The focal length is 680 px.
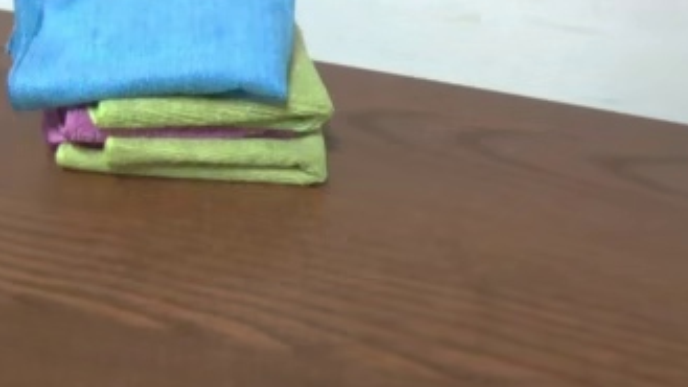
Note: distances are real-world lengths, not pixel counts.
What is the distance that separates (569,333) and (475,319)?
0.05 metres

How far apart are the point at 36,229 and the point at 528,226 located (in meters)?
0.30

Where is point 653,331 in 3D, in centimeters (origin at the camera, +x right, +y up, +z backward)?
(17.1, -7.6, -36.8)

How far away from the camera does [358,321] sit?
13.67 inches

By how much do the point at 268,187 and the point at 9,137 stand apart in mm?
177

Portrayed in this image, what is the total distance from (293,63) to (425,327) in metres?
0.20

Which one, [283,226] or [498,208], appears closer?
[283,226]

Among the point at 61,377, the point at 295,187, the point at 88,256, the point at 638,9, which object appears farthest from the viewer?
the point at 638,9

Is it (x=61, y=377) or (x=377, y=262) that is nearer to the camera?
(x=61, y=377)

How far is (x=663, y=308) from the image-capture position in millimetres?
385

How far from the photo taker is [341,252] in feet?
1.30

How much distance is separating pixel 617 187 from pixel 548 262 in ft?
0.41

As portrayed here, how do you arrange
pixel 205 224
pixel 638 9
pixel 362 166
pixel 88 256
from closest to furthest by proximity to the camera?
pixel 88 256
pixel 205 224
pixel 362 166
pixel 638 9

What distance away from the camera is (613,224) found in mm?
455

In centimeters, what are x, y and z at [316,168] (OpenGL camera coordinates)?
(-1.7, 1.5, -44.1)

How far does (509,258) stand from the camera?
0.41 metres

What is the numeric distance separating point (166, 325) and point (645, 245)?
30.5 cm

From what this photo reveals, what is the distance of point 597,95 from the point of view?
25.03 inches

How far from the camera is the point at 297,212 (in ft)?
1.39

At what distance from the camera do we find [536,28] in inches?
24.21

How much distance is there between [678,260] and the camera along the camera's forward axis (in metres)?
0.43

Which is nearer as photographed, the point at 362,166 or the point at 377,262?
the point at 377,262

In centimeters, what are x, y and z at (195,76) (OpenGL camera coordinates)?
(-8.6, 6.7, -40.1)
